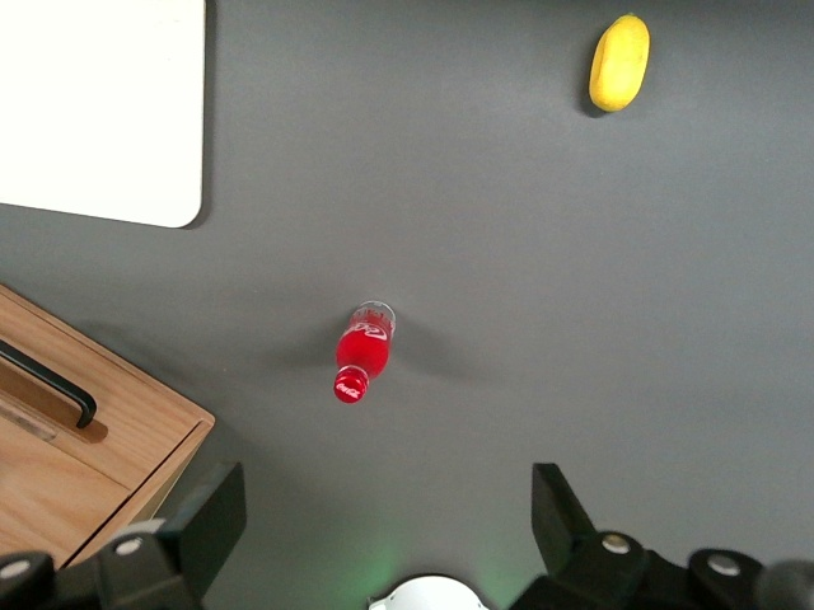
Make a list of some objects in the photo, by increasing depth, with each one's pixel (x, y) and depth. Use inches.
- wooden drawer box: [65, 488], 17.2 in
- yellow mango: [621, 56], 18.6 in
- red soda bottle: [363, 350], 18.8 in
- white board: [101, 101], 20.7 in

